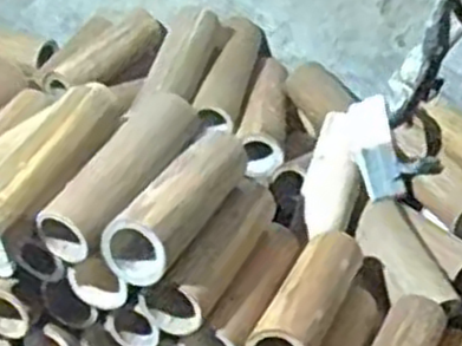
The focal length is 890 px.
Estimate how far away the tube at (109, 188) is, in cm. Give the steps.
Opposite edges: (182, 98), (49, 251)
Physical span ≈ 16.8 cm
Span in the image = sqrt((182 - 49)^2 + (251 - 98)^2) = 203 px
Distance = focal length * physical span / span in the image = 890 * 16.8 / 203 = 73.7 cm
